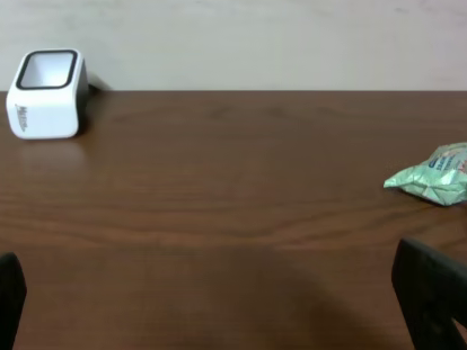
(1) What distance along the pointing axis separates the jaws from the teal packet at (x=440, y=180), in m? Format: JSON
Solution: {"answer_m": 0.231}
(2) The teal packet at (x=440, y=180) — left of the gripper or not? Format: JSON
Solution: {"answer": false}
